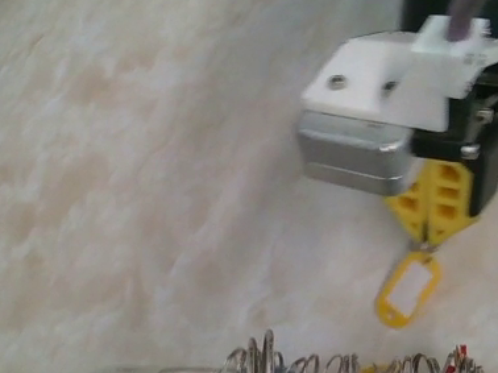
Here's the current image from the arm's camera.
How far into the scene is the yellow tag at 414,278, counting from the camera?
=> Depth: 28.9 centimetres.
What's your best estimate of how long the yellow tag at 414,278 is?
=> About 4.6 centimetres.
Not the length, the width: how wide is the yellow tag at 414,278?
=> I'd say 2.3 centimetres.
